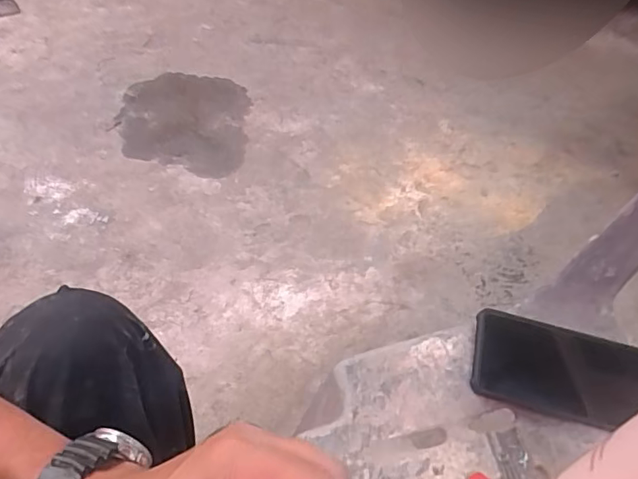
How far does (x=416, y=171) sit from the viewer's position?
1.267m

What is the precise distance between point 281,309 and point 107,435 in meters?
0.667

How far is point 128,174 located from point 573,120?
4.078 ft

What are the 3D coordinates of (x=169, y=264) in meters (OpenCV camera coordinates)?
(-0.311, 0.052, 0.980)

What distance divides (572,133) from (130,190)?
46.57 inches

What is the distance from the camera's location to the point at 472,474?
41.7 cm

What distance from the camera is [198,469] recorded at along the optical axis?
0.224 meters

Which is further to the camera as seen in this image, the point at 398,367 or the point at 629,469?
the point at 398,367

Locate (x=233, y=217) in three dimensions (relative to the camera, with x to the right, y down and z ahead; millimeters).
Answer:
(-196, -51, 1091)

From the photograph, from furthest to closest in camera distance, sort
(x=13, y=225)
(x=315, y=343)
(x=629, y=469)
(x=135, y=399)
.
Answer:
1. (x=13, y=225)
2. (x=315, y=343)
3. (x=135, y=399)
4. (x=629, y=469)

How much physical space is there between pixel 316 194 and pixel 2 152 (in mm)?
782

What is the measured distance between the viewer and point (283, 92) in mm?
1442

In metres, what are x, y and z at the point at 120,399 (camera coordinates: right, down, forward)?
(-0.154, 0.123, 0.367)

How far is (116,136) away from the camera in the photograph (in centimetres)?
122.6

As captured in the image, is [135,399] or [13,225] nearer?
[135,399]

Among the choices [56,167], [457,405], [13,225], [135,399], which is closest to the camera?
[135,399]

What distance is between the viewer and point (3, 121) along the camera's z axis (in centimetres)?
119.4

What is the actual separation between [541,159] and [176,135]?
3.158ft

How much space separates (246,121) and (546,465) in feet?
3.633

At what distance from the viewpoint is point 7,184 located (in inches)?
42.56

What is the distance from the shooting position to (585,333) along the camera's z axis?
19.01 inches

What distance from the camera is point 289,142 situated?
1284 mm
